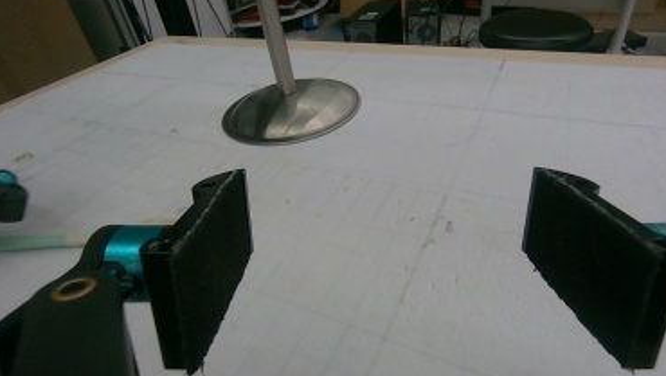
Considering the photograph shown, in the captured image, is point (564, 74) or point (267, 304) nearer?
point (267, 304)

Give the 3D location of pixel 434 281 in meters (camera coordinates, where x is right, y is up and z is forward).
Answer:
(0.057, -0.053, 0.219)

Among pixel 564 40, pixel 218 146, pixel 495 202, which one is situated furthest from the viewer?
pixel 564 40

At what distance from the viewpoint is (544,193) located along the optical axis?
0.09 m

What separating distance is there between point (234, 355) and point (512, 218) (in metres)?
0.18

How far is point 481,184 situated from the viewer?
27.9 centimetres

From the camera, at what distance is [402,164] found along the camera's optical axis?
12.28 inches

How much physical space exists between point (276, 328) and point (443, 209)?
0.13m

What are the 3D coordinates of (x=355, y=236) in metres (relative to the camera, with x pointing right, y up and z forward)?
(0.015, -0.031, 0.256)

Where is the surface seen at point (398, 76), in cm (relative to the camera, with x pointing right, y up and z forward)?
(7.7, 13.0, 45.0)

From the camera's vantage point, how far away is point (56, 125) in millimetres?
474

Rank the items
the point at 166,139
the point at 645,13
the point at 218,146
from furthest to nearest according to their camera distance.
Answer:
the point at 645,13
the point at 166,139
the point at 218,146

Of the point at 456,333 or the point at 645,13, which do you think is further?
the point at 645,13

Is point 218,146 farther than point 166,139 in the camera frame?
No

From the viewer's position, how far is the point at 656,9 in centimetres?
195.3

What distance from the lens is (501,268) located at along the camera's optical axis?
21.9 centimetres

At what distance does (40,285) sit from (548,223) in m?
0.30

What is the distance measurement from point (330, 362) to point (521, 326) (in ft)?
0.31

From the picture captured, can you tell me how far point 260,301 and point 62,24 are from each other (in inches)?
91.36

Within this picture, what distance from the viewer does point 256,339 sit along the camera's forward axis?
0.21 metres

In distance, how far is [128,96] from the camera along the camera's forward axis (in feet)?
1.70

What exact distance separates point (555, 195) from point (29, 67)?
238.8cm

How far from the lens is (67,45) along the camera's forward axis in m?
1.99
